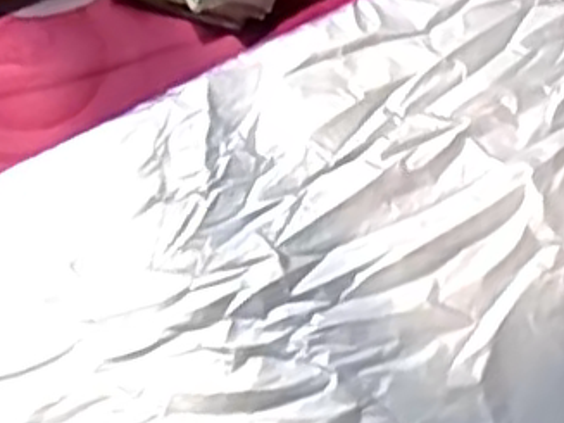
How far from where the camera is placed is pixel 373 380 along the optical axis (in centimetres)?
40.1

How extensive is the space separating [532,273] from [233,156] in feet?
0.43

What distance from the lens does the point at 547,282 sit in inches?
16.66

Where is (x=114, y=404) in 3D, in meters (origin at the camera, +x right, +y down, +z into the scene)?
(-0.061, 0.070, 0.396)

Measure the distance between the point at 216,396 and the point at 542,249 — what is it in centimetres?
14.2

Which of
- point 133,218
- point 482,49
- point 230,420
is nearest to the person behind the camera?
point 230,420

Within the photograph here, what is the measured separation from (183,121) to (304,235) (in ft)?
0.25

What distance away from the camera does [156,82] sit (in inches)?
18.88

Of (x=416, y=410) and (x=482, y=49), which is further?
(x=482, y=49)

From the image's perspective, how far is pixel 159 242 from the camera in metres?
0.43

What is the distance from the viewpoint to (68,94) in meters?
0.48

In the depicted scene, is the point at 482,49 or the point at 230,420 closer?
the point at 230,420

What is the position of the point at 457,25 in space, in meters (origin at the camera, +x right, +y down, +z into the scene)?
(0.082, -0.087, 0.494)

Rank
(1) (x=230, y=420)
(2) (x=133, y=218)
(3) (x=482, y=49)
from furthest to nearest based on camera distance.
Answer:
1. (3) (x=482, y=49)
2. (2) (x=133, y=218)
3. (1) (x=230, y=420)

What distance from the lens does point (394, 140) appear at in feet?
1.50

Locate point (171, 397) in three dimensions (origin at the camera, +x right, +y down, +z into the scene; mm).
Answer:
(-40, 68, 396)

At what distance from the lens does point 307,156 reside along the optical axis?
17.79 inches

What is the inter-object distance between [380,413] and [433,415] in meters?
0.02

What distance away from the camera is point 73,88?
483 mm

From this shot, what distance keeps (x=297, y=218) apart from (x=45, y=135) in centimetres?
12.1

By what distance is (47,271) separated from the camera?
424mm

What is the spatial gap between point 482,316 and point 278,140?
4.42 inches

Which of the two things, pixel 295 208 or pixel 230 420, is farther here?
pixel 295 208
